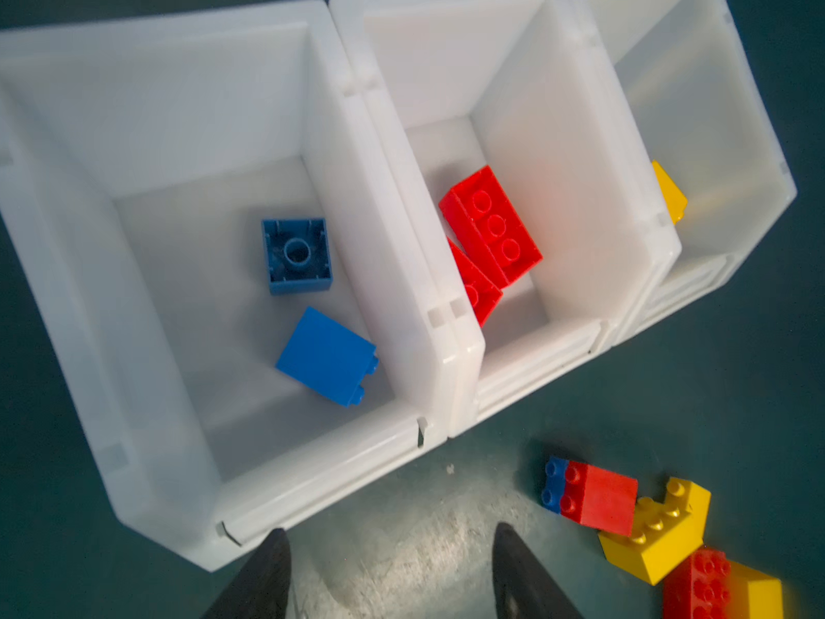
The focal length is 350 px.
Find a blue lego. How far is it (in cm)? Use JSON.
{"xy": [329, 357], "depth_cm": 16.5}
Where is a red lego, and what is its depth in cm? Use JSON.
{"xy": [497, 243], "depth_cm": 21.3}
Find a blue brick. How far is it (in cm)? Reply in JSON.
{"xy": [556, 465], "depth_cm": 22.0}
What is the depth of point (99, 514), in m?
0.162
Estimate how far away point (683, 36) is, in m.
0.217
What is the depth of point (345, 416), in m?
0.194
